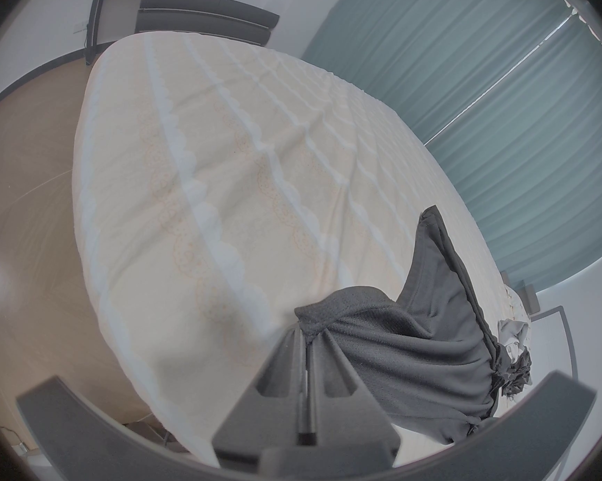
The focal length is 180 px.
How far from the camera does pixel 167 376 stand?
65 mm

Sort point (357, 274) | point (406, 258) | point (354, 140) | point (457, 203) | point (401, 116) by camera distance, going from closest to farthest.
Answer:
point (357, 274) < point (406, 258) < point (354, 140) < point (457, 203) < point (401, 116)

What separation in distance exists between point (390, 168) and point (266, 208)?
0.283 m

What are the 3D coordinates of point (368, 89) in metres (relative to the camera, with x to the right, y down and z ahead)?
(0.596, -1.350, 1.243)

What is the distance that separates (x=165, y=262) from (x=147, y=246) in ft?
0.046

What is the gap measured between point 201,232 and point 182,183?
3.9cm

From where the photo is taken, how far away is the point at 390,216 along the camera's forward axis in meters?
0.222

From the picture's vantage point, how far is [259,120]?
6.74 inches

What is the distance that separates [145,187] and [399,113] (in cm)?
175.6

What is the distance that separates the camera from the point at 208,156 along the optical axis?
123mm

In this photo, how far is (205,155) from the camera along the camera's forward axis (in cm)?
12.2

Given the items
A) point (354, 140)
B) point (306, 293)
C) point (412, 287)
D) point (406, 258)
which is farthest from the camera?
point (354, 140)

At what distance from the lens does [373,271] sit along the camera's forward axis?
0.161 meters

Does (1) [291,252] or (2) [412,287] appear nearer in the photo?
(1) [291,252]

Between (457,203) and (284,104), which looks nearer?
(284,104)

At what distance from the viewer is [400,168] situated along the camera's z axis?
1.134ft

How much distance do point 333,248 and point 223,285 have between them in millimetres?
89

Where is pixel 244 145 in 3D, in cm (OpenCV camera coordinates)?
(-5.1, -8.5, 14.6)

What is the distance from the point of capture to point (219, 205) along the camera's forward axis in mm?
114

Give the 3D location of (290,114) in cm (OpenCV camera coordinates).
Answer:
(-1.4, -16.7, 20.7)

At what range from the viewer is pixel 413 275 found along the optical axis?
0.628ft

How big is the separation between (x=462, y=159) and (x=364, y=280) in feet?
5.232

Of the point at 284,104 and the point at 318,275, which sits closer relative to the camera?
the point at 318,275
